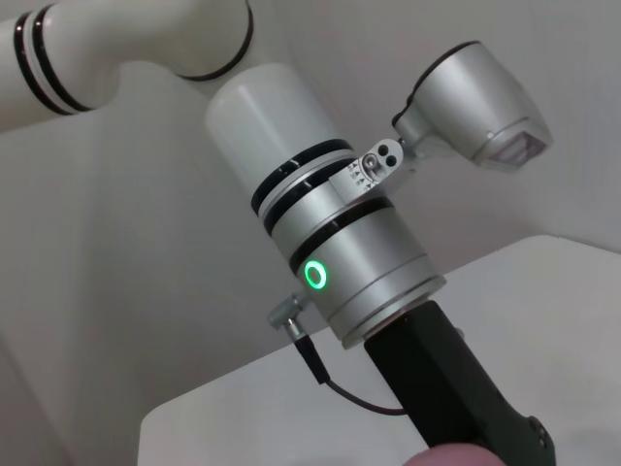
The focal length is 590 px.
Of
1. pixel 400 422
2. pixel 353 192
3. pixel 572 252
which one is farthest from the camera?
pixel 572 252

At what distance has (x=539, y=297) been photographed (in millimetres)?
665

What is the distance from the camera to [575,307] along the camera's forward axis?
62.0 cm

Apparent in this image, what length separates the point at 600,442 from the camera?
42.6 cm

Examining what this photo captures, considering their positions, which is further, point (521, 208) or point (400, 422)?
point (521, 208)

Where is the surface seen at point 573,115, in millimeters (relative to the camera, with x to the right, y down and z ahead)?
(297, -138, 685)

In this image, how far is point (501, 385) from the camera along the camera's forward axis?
1.760 ft

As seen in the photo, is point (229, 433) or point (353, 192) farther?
point (229, 433)

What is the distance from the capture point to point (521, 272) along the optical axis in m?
0.740

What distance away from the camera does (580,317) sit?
0.599m

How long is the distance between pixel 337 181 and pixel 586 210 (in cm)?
51.7

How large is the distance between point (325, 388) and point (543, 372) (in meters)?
0.222

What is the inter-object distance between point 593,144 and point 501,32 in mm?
180

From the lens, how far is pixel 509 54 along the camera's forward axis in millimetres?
735

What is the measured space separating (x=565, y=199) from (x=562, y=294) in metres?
0.161

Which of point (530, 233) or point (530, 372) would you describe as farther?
point (530, 233)

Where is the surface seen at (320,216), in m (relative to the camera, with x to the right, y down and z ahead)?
(0.002, -0.010, 0.327)

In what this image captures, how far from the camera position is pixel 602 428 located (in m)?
0.440

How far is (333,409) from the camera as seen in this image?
588mm

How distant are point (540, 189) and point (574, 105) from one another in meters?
0.145

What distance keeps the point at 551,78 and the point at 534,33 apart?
0.181 feet

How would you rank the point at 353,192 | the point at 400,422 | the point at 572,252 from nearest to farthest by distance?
the point at 353,192 → the point at 400,422 → the point at 572,252

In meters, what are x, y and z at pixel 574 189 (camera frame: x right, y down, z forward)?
(0.320, -0.055, 0.736)
